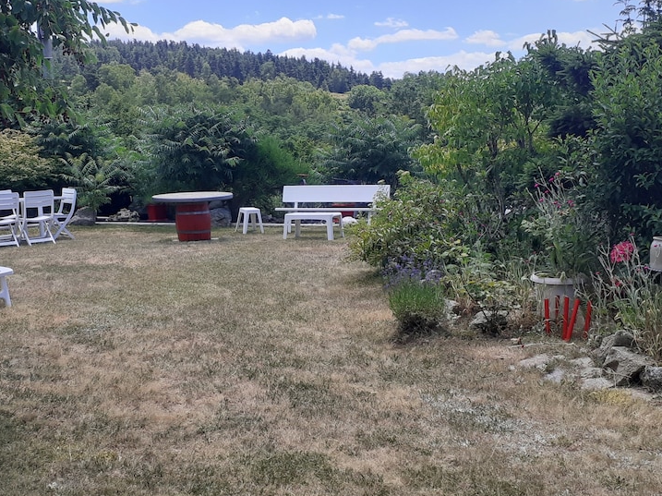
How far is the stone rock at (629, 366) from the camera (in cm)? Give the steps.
Endpoints: (604, 356), (639, 379)
True span ~ 23.5 cm
Apparent span = sqrt((639 - 604)**2 + (379 - 356)**2) = 42 px
Focal length ~ 760 px
Distance = focal length * true span / apparent span = 760 * 23.5 / 42 = 425.2 cm
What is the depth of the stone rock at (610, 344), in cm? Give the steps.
Endpoints: (596, 359), (633, 336)
True span ~ 26.6 cm
Apparent span = sqrt((633 - 596)**2 + (359 - 336)**2) = 44 px
Distance = focal length * true span / apparent span = 760 * 26.6 / 44 = 459.5 cm
